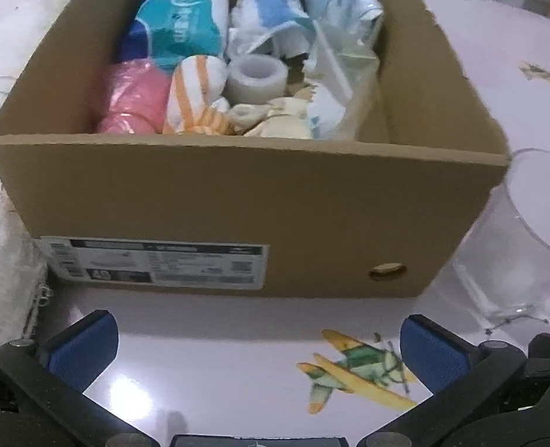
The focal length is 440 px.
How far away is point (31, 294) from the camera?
0.609 ft

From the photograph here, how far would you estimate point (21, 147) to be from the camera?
0.14 metres

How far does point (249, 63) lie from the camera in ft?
1.06

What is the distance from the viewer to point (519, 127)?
35.7 centimetres

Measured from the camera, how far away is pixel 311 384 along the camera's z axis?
0.684ft

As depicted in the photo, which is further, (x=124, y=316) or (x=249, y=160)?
(x=124, y=316)

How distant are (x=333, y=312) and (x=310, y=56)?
7.85 inches

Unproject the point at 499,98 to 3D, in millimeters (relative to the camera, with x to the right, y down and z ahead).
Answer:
(221, -121, 381)

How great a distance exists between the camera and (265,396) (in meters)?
0.20

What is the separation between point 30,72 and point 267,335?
17.3 centimetres

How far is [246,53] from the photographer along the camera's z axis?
0.33 metres

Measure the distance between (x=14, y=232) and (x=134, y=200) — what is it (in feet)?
0.22

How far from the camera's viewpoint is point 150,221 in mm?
177

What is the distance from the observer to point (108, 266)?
20.5 cm

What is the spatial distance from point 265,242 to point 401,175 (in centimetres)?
6.6

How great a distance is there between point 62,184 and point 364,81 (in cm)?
16.6

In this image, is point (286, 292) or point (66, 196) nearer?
point (66, 196)

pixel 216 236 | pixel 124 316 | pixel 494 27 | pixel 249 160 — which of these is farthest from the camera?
pixel 494 27

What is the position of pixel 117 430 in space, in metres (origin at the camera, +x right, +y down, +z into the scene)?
(-0.026, 0.034, 0.064)

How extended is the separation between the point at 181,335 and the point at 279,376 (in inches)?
2.14

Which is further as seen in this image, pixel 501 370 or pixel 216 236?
pixel 216 236

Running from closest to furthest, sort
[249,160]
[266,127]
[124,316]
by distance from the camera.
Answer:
[249,160], [124,316], [266,127]

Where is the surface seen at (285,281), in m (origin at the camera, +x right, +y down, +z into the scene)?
(0.005, 0.029, 0.220)
